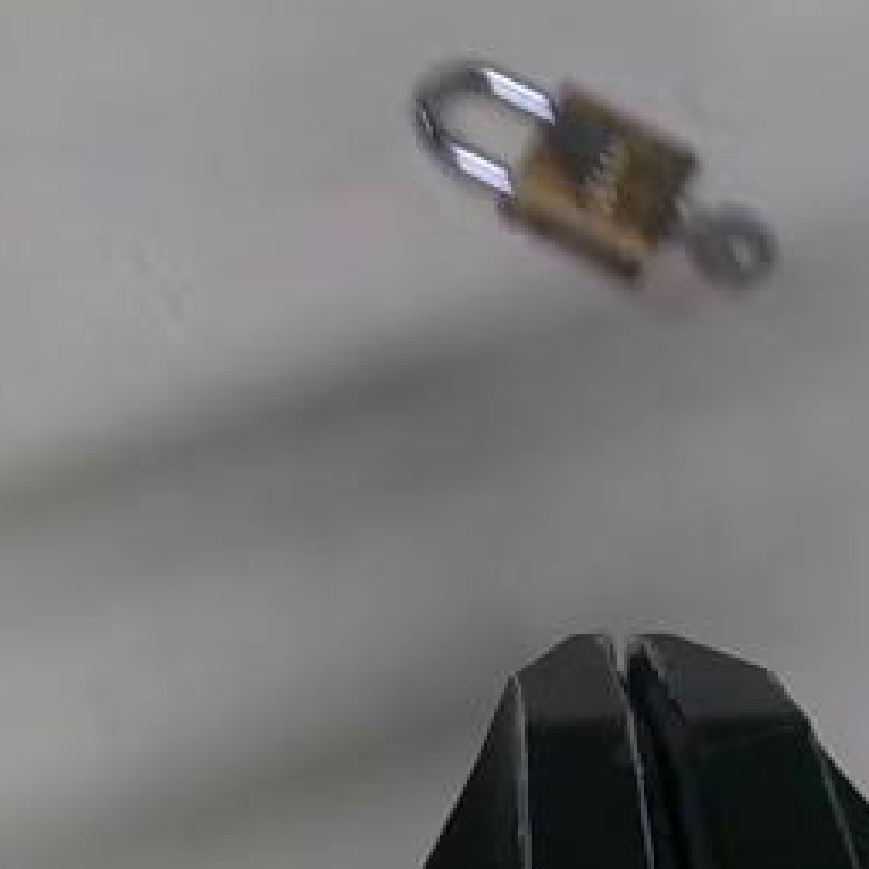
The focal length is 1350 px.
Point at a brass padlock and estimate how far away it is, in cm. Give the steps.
Pixel: (601, 175)
Edges: (419, 89), (767, 270)
Size in pixels = sqrt((767 - 419)^2 + (270 - 89)^2) = 392 px
Real size: about 5.9 cm
Depth = focal length * real size / size in pixels = 1350 * 5.9 / 392 = 20.3 cm
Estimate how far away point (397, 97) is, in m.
0.20
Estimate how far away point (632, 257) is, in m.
0.20
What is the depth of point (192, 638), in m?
0.16
